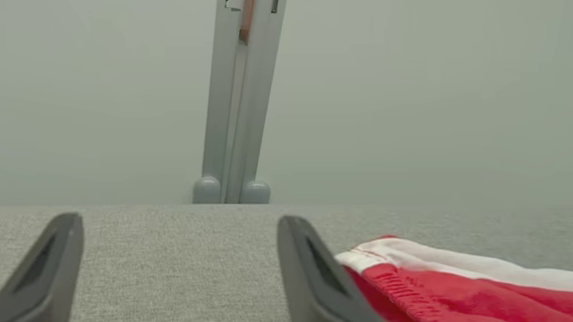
**What's the distance from my viewpoint to the point at <257, 158>?**
68.8 cm

**What's the distance from my viewpoint to the point at <361, 233>?**
36.6 cm

**What's the distance from my viewpoint to the point at <237, 79>?**
63.9 cm

**What's the distance from my viewpoint to the point at <214, 121>?**
65.3 cm

**What's the distance from my viewpoint to the point at <246, 84>?**
64.0 cm

**What's the distance from my viewpoint to the point at <461, 243>?**
36.9 cm

**Between the point at <214, 121> and the point at <246, 84>, what's the distance?**
6.3 cm

